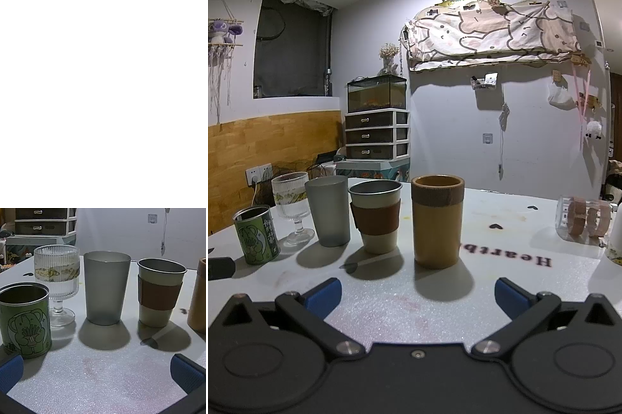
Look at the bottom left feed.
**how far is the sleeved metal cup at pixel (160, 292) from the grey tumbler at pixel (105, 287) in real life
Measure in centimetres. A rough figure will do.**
~9 centimeters

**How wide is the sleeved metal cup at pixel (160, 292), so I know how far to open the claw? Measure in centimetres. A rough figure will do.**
I'd put it at 7 centimeters.

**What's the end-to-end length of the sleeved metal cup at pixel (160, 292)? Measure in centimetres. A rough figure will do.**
It measures roughly 12 centimeters.

